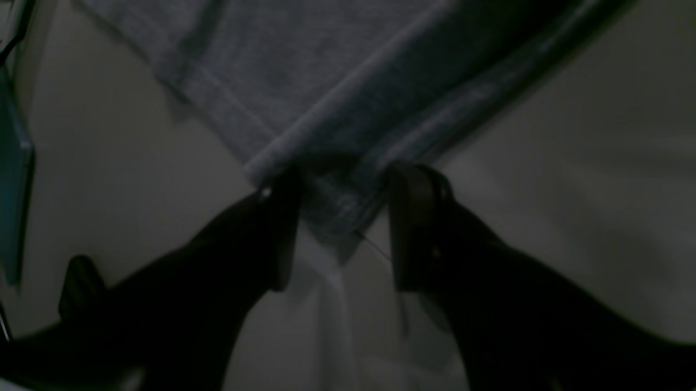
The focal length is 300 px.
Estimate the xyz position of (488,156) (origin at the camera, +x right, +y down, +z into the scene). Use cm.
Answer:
(5.2, -1.7, 11.4)

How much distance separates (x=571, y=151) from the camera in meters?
0.10

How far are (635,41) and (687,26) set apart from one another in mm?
13

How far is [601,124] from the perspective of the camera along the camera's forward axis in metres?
0.10

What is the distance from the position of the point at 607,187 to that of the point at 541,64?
0.159 ft

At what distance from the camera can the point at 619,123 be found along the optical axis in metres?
0.10

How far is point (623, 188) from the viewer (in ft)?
0.33

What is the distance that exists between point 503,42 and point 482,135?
1.28 inches

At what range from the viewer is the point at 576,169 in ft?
0.34

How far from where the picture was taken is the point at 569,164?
0.344ft

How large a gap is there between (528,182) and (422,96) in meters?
0.05

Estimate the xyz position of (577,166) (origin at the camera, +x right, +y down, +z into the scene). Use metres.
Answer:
(0.079, -0.011, 0.104)

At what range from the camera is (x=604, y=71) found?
0.10 meters

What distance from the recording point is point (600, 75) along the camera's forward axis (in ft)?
0.32

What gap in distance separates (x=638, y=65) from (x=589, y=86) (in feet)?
0.05

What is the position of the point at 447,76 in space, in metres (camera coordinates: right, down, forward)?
(0.034, -0.044, 0.106)

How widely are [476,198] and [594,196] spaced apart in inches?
1.52

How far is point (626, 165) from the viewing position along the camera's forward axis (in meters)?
0.10
